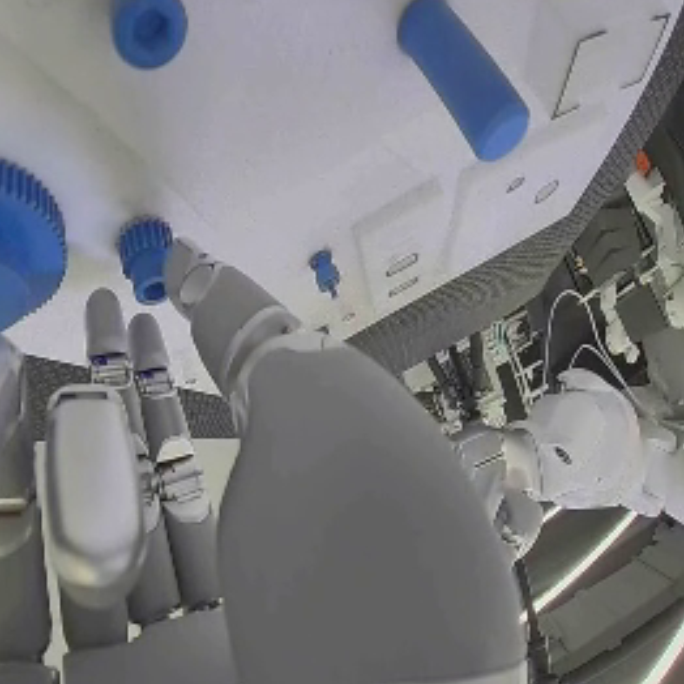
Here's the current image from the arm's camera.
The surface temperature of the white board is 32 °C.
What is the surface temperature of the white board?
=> The surface temperature of the white board is 32 °C.
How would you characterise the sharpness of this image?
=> Somewhat soft and grainy
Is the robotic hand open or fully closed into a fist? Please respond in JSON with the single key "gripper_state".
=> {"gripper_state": "open"}
Find the depth of pixel (x=264, y=199). [inches] Format: JSON
=> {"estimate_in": 5.5}
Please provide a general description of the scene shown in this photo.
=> A grey robotic hand with several jointed fingers reaches towards a white surface fitted with blue parts, including gear-like pieces and cylindrical posts. To the right, white and grey robotic equipment and cables are visible in the background, along with bright strips of light.
Looking at this photo, is pixel (x=338, y=95) farther from the camera than the blue cylinder seen at (x=466, y=71)? Format: JSON
=> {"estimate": true}
Need depth of the small blue peg seen at (x=150, y=14) from the camera. [inches] Format: JSON
=> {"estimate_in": 1.8}
